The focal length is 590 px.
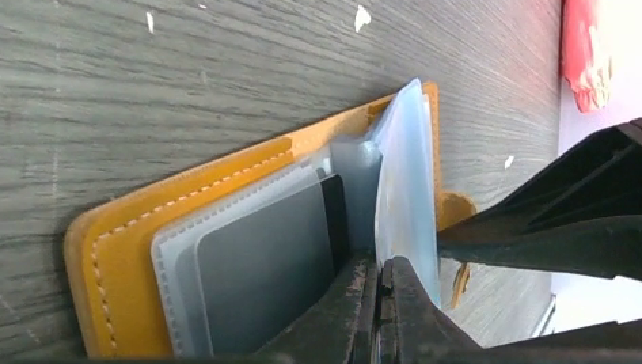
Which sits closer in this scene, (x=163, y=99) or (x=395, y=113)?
(x=163, y=99)

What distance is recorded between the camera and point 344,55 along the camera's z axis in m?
0.161

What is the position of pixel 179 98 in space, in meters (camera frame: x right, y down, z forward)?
(-0.024, -0.014, 0.106)

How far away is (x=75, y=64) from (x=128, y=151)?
0.015m

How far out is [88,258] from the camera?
0.284ft

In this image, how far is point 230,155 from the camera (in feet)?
0.385

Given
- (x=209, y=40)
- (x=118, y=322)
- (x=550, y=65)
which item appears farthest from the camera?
(x=550, y=65)

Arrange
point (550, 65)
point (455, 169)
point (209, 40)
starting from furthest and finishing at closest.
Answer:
1. point (550, 65)
2. point (455, 169)
3. point (209, 40)

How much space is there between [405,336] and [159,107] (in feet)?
0.181

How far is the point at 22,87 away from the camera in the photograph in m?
0.081

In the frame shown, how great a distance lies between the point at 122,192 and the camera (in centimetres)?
9.6

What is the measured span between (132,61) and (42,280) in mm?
36

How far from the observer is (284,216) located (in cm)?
12.6

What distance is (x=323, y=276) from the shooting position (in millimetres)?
141

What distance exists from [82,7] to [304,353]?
5.9 centimetres

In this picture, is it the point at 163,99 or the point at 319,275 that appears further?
the point at 319,275

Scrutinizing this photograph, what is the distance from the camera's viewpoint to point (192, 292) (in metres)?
0.102

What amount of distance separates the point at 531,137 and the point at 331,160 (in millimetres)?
346

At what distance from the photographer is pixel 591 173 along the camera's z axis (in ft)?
0.610

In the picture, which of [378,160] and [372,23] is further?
[372,23]

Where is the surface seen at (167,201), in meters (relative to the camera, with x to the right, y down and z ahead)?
(-0.025, 0.003, 0.101)

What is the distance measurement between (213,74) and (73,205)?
0.125 ft

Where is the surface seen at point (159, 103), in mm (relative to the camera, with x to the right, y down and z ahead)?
(-27, -13, 102)
